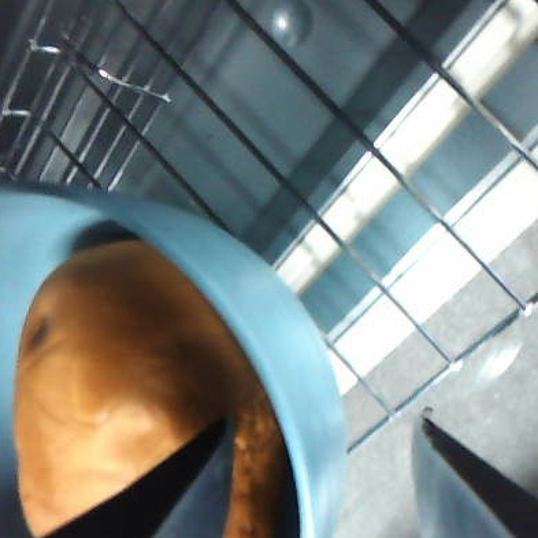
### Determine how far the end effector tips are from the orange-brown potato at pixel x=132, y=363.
4.4 centimetres

